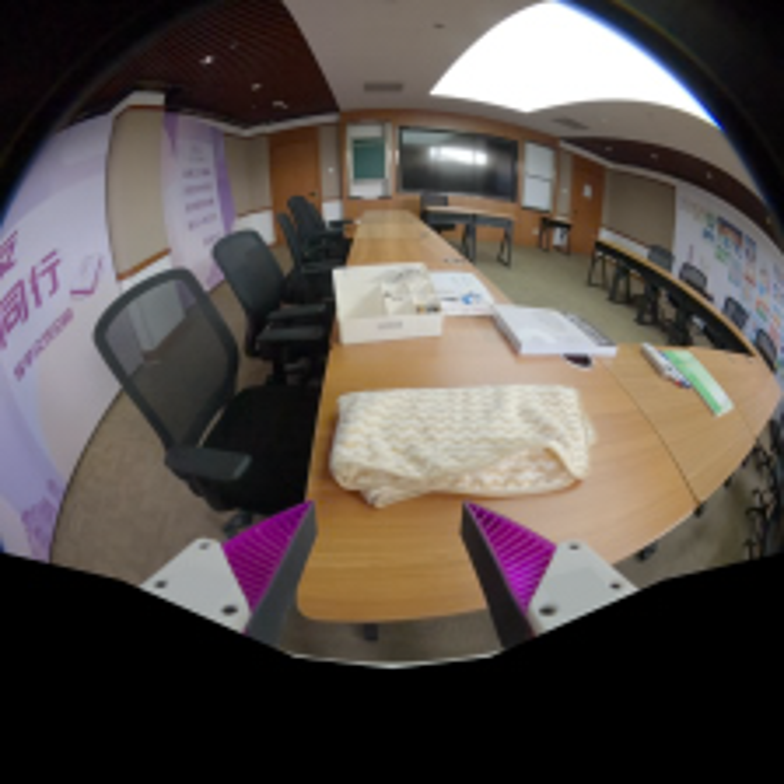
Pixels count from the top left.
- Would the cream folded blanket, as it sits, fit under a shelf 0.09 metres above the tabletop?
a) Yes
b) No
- a
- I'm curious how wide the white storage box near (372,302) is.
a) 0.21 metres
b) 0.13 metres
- a
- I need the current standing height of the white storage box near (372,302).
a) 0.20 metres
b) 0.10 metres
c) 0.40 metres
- b
